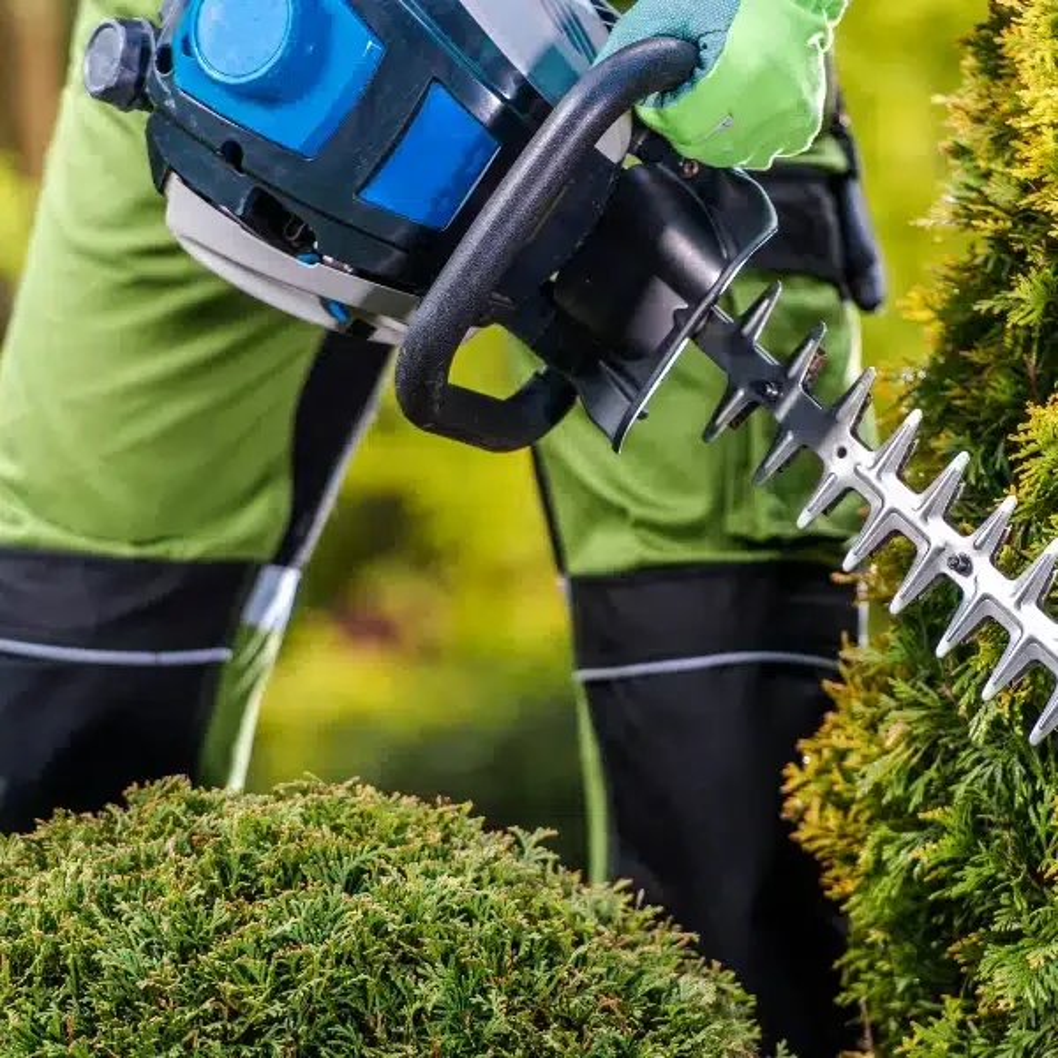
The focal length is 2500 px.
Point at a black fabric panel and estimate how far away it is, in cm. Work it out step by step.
Position in the image: (707, 612)
Edge pixels: (573, 619), (852, 605)
Apparent span = √((852 - 573)² + (619 - 605)²) = 279 px
Physical span ≈ 16.6 cm
Distance from the camera = focal length × physical span / apparent span = 2500 × 16.6 / 279 = 148.7 cm
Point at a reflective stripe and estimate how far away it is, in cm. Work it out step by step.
Position in the image: (702, 665)
Edge pixels: (575, 676), (836, 662)
Apparent span = √((836 - 575)² + (676 - 662)²) = 261 px
Physical span ≈ 16.1 cm
Distance from the camera = focal length × physical span / apparent span = 2500 × 16.1 / 261 = 154.2 cm
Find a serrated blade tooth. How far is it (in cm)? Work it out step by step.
Position in the image: (944, 489)
Edge pixels: (926, 517), (967, 454)
Apparent span = √((967 - 926)² + (517 - 454)²) = 75 px
Physical span ≈ 3.7 cm
Distance from the camera = focal length × physical span / apparent span = 2500 × 3.7 / 75 = 123.3 cm
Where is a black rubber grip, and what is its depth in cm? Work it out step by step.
Position in the image: (503, 249)
Edge pixels: (432, 432), (633, 44)
Apparent span = √((633 - 432)² + (432 - 44)²) = 437 px
Physical span ≈ 20.6 cm
Distance from the camera = focal length × physical span / apparent span = 2500 × 20.6 / 437 = 117.8 cm
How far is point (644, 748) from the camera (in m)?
1.505
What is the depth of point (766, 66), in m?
1.193
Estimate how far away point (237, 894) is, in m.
1.215
